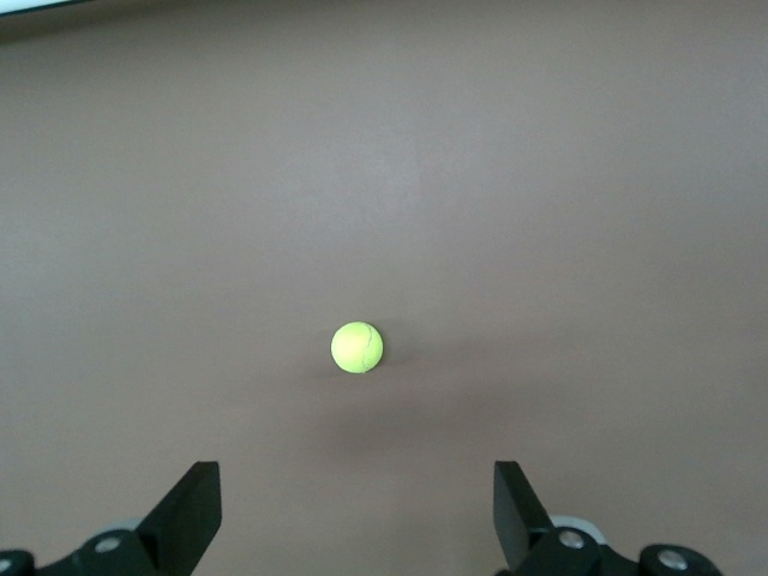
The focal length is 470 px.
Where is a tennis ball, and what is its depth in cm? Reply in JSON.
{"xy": [355, 345], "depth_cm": 58.0}
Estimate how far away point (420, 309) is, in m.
0.63
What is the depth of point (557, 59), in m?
0.59
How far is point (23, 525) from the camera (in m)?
0.68
